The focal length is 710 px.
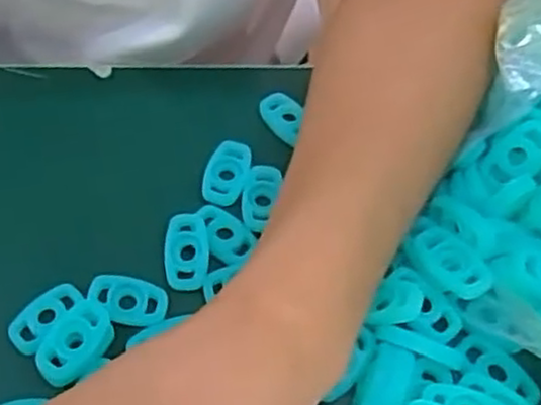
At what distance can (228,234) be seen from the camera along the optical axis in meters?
0.308

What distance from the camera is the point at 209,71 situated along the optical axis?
0.387 metres

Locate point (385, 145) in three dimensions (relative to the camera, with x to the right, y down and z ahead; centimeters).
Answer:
(4.2, -2.2, 27.6)

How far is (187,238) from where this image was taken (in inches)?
11.86

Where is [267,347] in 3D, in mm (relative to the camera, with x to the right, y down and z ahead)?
(-2, 43, 220)

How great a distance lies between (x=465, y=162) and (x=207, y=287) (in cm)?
12.1

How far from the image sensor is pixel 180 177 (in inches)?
15.07

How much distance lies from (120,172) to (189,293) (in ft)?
0.378

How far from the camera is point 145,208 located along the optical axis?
0.378 metres

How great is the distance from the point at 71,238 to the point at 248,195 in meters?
0.113

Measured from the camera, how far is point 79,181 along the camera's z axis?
378 millimetres

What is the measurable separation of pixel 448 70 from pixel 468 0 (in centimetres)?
3.4

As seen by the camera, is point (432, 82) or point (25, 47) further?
point (25, 47)

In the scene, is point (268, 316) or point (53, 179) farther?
point (53, 179)

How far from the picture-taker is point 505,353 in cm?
28.9

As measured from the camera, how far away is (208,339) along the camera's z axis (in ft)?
0.724

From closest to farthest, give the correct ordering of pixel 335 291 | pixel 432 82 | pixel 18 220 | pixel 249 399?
pixel 249 399, pixel 335 291, pixel 432 82, pixel 18 220

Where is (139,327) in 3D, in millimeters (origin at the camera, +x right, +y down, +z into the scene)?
(-52, 50, 282)

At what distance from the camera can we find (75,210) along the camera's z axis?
1.229 ft

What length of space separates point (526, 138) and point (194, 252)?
0.467 ft

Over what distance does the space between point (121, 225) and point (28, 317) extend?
0.343ft

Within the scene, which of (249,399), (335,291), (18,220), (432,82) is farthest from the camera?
(18,220)

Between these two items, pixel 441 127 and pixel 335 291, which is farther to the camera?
pixel 441 127
